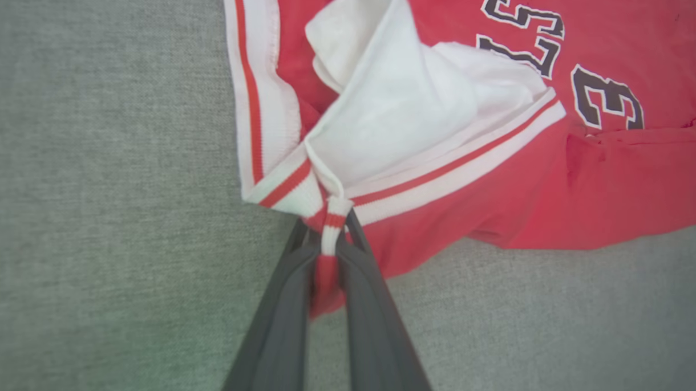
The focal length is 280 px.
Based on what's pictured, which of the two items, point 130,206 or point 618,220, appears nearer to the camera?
point 130,206

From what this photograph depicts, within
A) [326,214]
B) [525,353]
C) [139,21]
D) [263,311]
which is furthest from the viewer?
[525,353]

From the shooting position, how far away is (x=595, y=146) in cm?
17.2

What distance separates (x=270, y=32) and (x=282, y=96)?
3.9 cm

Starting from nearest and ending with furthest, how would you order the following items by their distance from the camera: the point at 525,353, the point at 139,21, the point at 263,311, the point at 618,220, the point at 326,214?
1. the point at 263,311
2. the point at 326,214
3. the point at 139,21
4. the point at 525,353
5. the point at 618,220

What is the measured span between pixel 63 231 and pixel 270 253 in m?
0.072

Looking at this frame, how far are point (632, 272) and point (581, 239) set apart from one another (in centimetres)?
6.5

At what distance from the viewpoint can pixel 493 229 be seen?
0.457 ft

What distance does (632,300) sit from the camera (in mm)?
183

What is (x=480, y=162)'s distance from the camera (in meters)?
0.130

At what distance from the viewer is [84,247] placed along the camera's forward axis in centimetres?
9.2

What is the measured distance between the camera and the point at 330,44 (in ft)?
0.326

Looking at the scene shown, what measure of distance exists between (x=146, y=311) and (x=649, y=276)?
29.9 centimetres

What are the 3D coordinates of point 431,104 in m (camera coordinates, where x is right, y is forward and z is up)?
(0.028, 0.092, 0.031)

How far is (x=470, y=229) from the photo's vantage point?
131 mm

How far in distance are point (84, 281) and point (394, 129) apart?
0.118 meters

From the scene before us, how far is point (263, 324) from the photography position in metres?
0.060

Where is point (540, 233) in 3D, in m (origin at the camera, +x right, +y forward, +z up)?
(0.104, 0.152, -0.020)

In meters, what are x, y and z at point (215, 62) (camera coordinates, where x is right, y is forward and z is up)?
(-0.056, 0.114, 0.056)

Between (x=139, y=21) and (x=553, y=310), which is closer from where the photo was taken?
(x=139, y=21)

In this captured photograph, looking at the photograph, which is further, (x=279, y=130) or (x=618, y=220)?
(x=618, y=220)

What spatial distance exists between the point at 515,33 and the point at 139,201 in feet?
0.729

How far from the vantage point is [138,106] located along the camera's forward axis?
0.338ft
